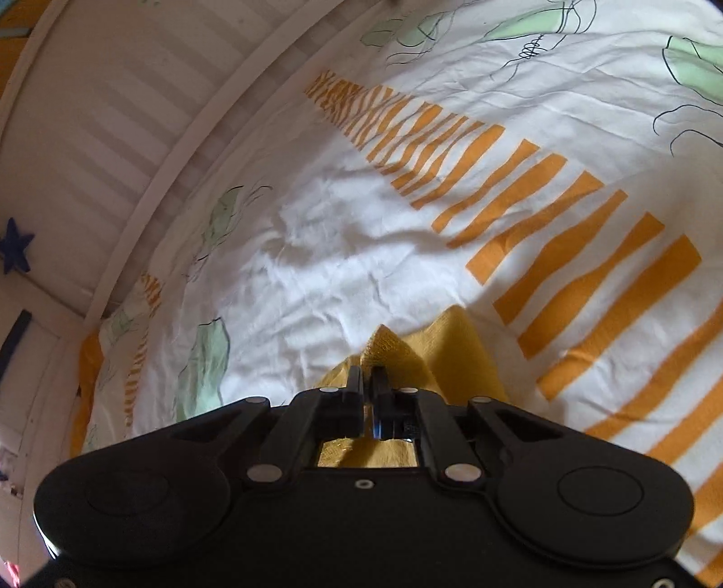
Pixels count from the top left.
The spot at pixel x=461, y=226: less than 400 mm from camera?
yes
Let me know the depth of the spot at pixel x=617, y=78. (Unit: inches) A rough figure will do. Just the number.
6
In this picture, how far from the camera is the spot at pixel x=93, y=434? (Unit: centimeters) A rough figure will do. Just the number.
64
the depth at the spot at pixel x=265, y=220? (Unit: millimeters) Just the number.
520
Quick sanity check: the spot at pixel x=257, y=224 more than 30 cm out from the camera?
yes
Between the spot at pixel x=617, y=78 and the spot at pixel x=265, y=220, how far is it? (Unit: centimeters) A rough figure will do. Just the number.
50
